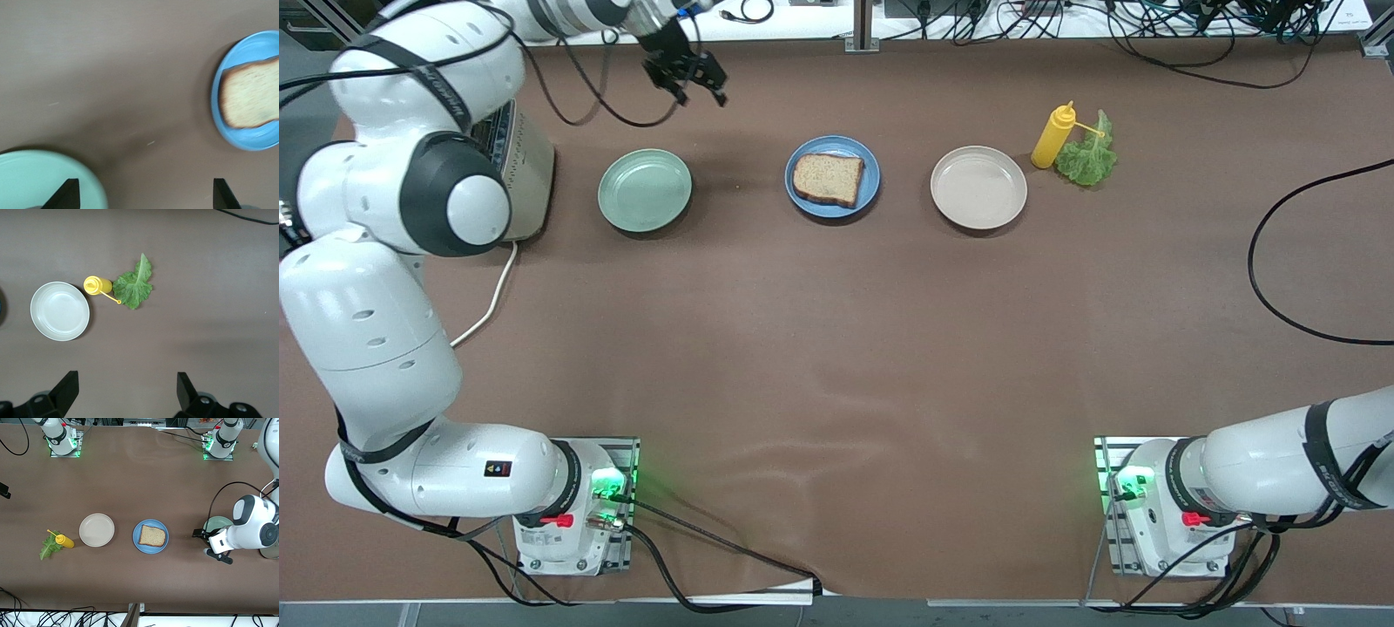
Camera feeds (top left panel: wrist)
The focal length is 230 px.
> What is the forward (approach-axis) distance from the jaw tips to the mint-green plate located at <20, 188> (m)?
0.129 metres
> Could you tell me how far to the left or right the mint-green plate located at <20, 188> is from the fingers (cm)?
Left 17.8 centimetres
